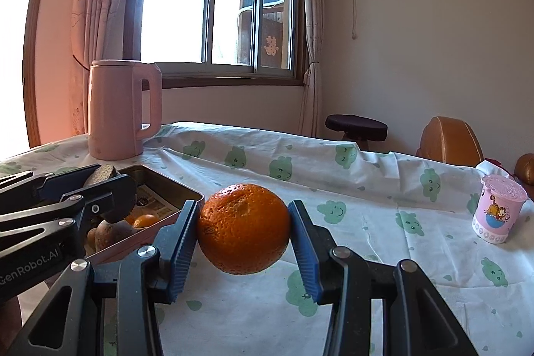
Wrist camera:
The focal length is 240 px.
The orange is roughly 4cm across.
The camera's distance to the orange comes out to 10cm.
